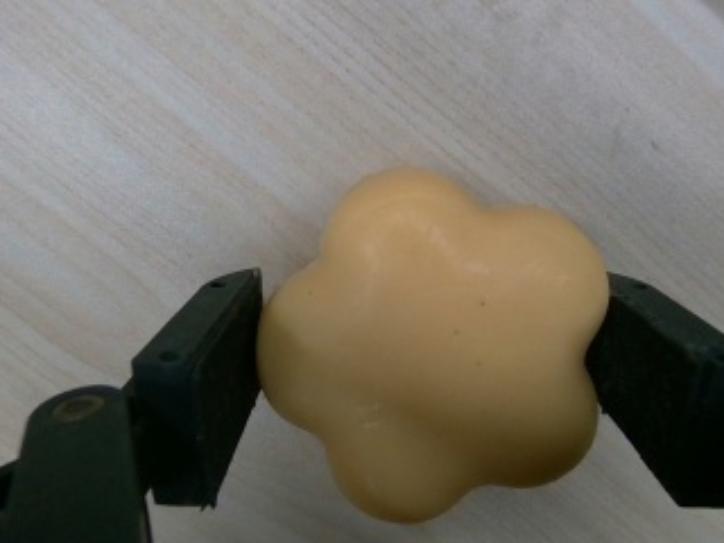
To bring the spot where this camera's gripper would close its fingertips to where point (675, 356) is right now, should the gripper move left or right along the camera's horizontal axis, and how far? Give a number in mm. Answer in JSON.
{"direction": "right", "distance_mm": 31}

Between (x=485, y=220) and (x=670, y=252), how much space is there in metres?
0.064

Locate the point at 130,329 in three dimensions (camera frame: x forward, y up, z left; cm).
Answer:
(12.1, -1.4, 5.6)

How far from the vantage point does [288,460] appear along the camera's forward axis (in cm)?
12.6

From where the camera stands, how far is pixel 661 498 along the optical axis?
12.5 cm

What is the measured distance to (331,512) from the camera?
128 mm

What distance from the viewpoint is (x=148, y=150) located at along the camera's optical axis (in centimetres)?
11.3

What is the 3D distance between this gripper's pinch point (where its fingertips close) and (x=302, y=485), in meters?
0.058

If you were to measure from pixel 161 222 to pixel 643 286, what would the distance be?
102mm

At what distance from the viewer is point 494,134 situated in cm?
11.0

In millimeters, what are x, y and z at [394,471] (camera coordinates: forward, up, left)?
(79, -32, -5)

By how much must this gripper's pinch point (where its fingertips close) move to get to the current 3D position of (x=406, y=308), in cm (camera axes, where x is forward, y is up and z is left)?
(-3.7, 0.1, 0.6)

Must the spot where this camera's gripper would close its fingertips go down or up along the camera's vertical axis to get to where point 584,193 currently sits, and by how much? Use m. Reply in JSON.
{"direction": "up", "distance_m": 0.024}

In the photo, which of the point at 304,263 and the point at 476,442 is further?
the point at 304,263

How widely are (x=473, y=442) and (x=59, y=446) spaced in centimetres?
5.7

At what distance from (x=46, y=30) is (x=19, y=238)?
47mm

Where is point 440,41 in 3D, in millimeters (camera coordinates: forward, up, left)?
(107, 50, -17)

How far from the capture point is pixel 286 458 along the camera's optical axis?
0.413 feet

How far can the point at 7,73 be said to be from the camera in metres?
0.111

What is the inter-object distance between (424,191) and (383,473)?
0.046 meters

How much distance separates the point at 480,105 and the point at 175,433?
89 mm

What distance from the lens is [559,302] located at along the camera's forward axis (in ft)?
0.250

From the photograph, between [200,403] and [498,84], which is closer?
[200,403]

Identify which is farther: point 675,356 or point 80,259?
point 80,259

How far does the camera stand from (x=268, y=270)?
117mm
